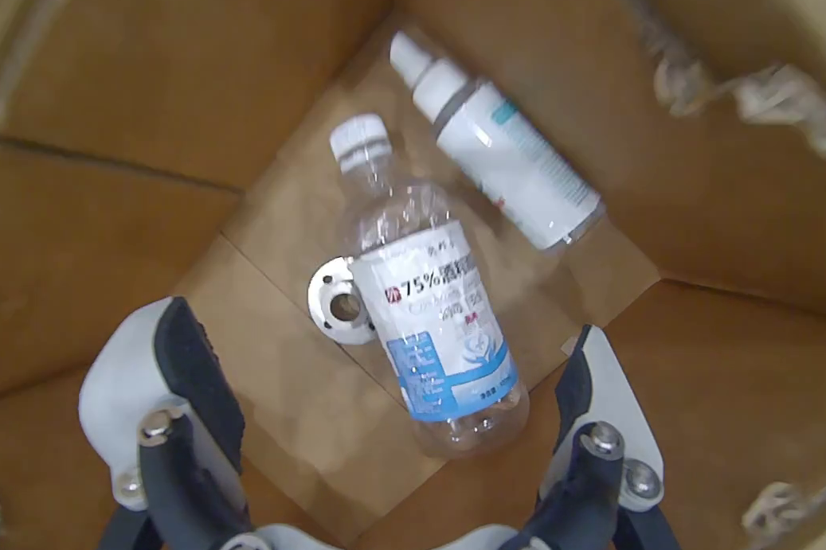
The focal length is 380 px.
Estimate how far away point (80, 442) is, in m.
0.20
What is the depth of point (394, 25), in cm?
21.6
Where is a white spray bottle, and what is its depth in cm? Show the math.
Location: (506, 157)
Opposite edges: (456, 165), (516, 108)
Apparent size = √((516 - 456)² + (165 - 108)²) = 83 px
Real size ≈ 3.9 cm
Depth = focal length · real size / apparent size = 380 · 3.9 / 83 = 17.9 cm
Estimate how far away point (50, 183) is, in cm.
12.5
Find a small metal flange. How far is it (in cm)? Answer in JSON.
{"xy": [334, 300], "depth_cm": 24.5}
